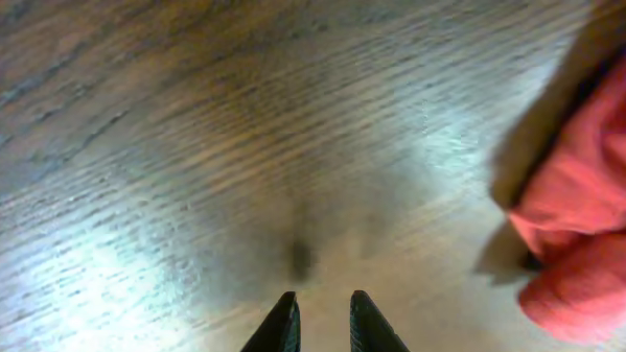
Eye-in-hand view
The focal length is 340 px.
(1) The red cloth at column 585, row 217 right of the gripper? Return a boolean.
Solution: True
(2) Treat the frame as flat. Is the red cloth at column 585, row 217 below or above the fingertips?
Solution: Above
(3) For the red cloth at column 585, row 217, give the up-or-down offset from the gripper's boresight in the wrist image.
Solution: Up: 0.020 metres
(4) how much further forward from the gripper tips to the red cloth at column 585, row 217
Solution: 0.017 metres
